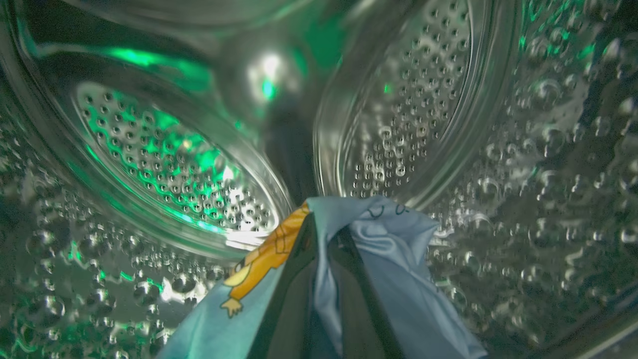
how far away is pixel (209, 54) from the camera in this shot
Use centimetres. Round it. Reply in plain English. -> Looking through the camera, pixel (209, 54) is about 20 cm away.
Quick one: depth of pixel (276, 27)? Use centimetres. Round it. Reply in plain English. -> The depth of pixel (276, 27) is 20 cm.
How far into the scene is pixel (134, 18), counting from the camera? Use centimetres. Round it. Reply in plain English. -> The z-distance from the camera to pixel (134, 18) is 18 cm.
